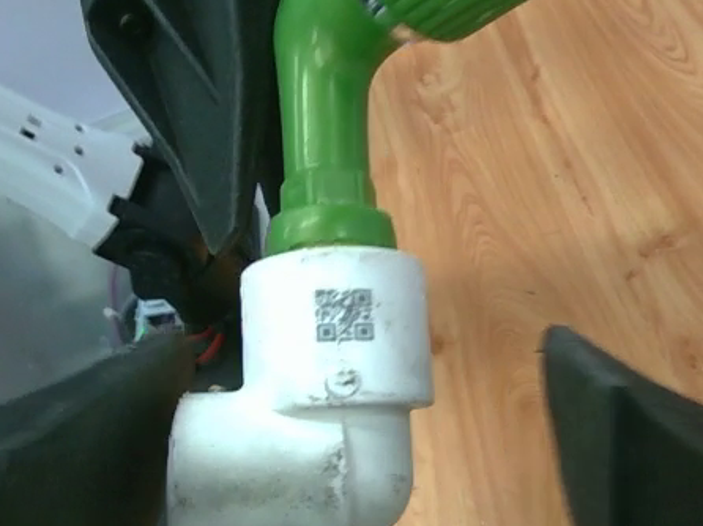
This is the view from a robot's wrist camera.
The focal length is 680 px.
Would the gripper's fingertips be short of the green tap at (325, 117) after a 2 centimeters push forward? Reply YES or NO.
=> YES.
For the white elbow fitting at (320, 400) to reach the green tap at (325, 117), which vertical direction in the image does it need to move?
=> Up.
